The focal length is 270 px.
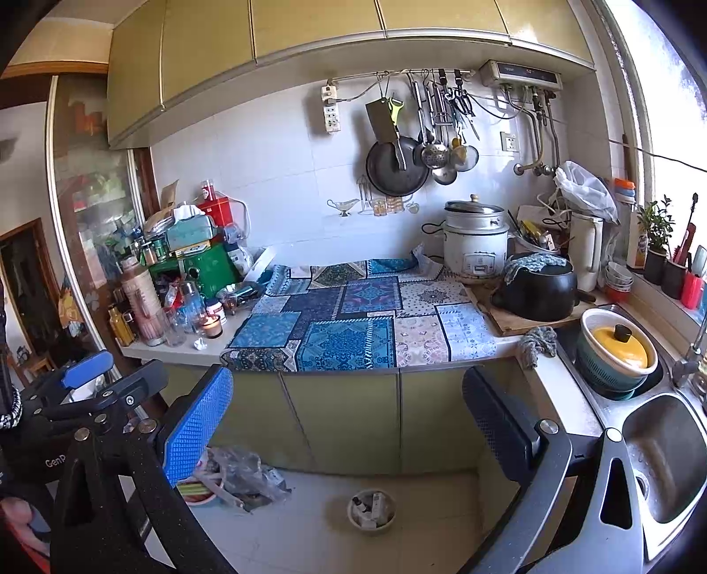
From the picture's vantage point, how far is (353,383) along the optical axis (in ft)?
2.368

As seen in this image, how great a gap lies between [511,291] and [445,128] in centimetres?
62.3

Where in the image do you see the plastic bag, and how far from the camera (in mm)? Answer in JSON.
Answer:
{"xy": [243, 478], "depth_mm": 873}

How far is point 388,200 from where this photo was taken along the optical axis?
1.037 meters

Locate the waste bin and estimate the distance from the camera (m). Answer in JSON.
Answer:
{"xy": [372, 511], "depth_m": 0.729}

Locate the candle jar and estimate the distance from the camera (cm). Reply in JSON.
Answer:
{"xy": [213, 326], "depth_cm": 81.6}

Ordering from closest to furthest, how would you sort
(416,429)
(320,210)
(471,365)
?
(471,365) → (416,429) → (320,210)

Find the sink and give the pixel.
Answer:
(663, 459)

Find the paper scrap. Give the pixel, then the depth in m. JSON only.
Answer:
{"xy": [200, 344], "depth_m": 0.767}

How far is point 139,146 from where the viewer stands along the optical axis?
929mm

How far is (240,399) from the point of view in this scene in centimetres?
83.6

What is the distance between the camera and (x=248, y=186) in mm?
1074

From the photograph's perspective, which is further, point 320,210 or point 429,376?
point 320,210

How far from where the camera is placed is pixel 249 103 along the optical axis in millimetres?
906

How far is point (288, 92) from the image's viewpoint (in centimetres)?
87.3

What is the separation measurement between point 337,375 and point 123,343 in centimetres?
89.8

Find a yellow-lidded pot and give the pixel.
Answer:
(619,346)

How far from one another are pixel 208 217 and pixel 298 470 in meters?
1.188

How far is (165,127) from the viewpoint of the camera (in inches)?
33.37

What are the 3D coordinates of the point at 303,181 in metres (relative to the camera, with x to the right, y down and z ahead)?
(-0.174, -0.453, 1.044)

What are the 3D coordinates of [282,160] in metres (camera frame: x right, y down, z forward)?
(-0.261, -0.544, 1.011)

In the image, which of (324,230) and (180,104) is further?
(324,230)

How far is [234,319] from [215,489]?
77.5cm
